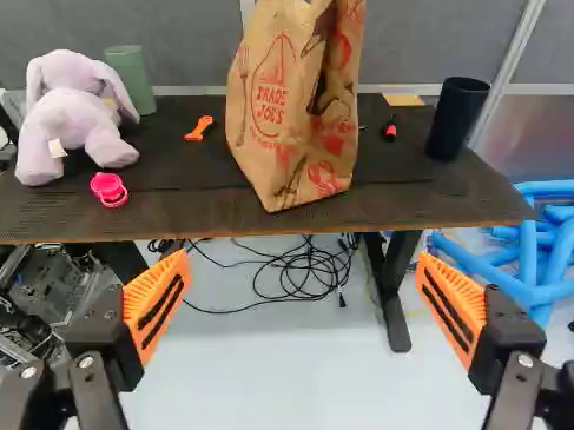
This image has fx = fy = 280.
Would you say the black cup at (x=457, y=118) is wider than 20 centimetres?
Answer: No.
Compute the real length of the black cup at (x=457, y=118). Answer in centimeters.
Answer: Probably 18.0 centimetres.
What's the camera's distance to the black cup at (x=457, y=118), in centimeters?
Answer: Roughly 58.1 centimetres.
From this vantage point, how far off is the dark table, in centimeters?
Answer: It's 56.7 centimetres away.
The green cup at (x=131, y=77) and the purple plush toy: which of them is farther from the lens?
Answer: That would be the green cup.
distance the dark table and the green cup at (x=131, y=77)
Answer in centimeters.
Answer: Roughly 41.4 centimetres.
